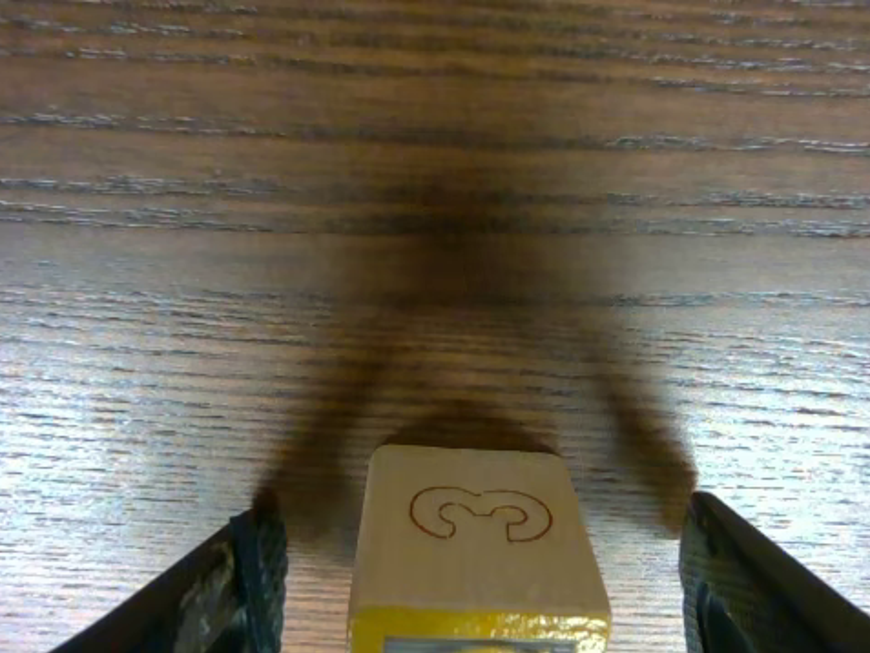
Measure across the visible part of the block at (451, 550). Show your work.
Physical size ≈ 2.9 cm
Endpoints: (358, 550), (591, 550)
Size in the image = 591 - 358 = 233 px
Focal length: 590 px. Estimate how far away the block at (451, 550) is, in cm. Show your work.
Depth = focal length · physical size / size in the image = 590 · 2.9 / 233 = 7.3 cm
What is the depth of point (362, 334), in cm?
8.3
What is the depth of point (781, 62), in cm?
7.0
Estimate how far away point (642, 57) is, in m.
0.070
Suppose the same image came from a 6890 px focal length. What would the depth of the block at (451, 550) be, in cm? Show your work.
Depth = focal length · physical size / size in the image = 6890 · 2.9 / 233 = 85.8 cm
